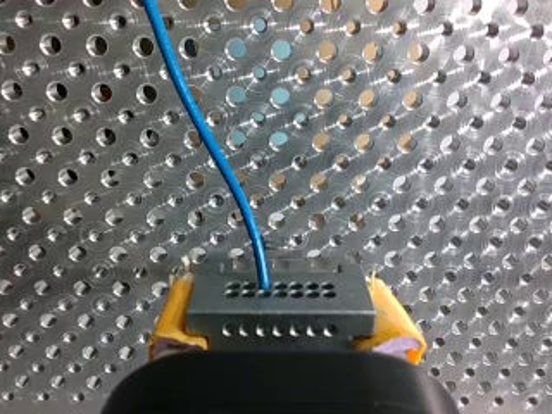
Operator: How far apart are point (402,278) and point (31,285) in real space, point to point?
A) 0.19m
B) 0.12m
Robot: A
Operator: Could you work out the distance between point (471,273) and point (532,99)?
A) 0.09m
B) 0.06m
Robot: A
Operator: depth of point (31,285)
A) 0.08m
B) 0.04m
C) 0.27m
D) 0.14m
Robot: C
